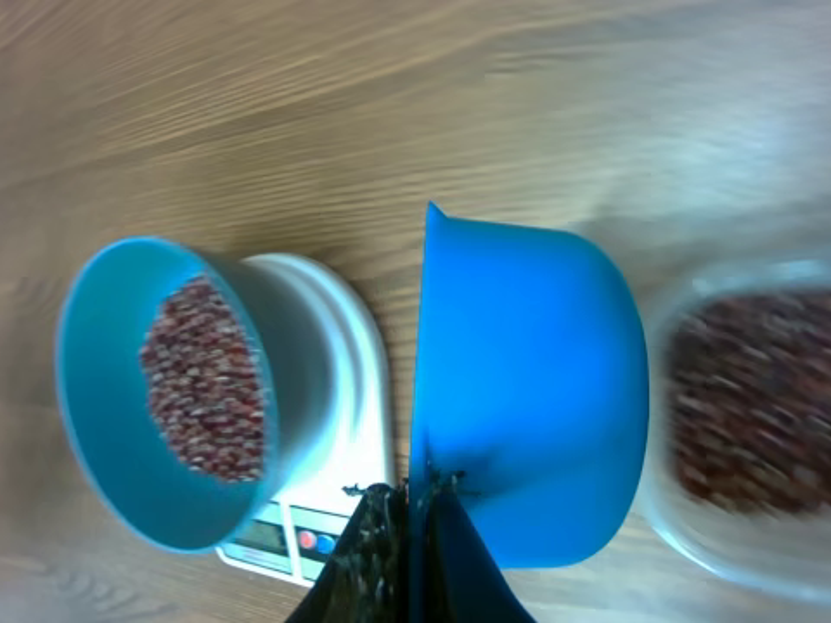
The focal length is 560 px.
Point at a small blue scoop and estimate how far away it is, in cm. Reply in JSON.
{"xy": [530, 372], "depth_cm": 10.1}
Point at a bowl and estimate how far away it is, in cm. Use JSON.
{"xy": [184, 509], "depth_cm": 32.6}
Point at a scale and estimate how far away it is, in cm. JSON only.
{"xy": [281, 547], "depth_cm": 37.9}
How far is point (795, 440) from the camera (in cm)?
21.9
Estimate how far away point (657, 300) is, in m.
0.270
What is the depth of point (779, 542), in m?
0.257
